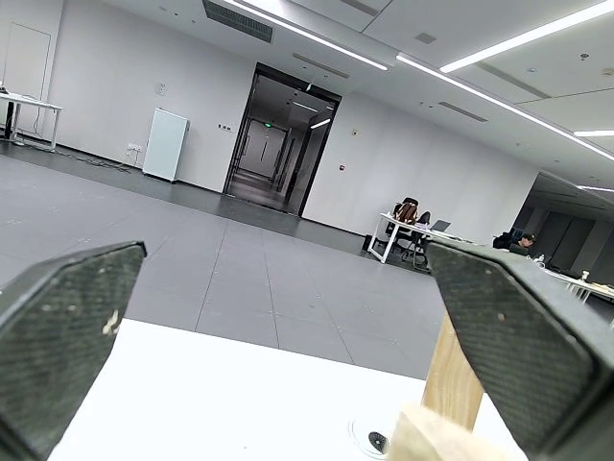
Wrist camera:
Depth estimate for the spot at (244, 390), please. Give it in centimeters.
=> 36.3 centimeters from the camera.
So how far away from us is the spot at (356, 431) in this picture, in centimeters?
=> Its depth is about 37.2 centimeters.
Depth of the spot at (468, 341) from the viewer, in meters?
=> It's roughly 0.075 meters from the lens.
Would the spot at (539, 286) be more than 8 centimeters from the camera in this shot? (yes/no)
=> No.
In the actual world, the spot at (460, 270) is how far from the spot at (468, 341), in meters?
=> My estimate is 0.018 meters.
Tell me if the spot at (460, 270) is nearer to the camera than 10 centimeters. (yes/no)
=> Yes.
